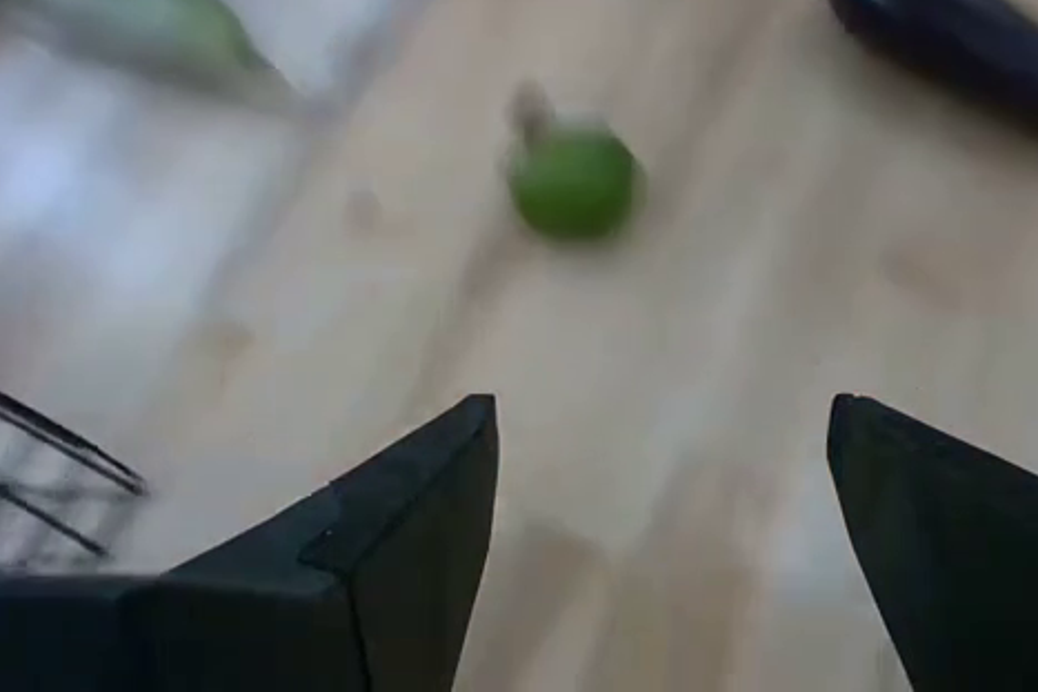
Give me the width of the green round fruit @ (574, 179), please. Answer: 5 cm
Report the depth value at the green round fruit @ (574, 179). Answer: 27 cm
